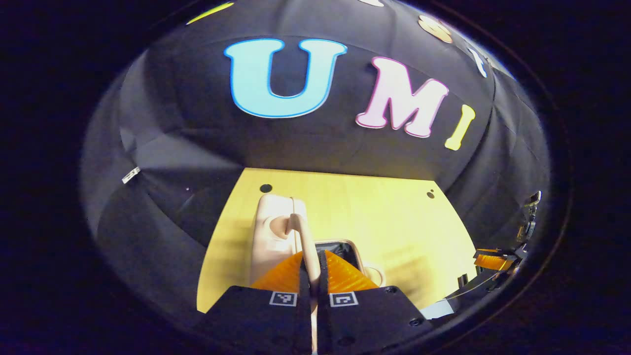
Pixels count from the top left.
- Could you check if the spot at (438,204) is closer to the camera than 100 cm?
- yes
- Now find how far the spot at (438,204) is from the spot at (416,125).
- ~52.4 cm
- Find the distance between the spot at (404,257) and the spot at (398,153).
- ~49.4 cm
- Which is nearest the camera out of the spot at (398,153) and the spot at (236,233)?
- the spot at (236,233)
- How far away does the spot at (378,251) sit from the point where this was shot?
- ~48.8 cm
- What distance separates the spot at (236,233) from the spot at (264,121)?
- ~44.3 cm
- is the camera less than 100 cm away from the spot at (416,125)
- yes
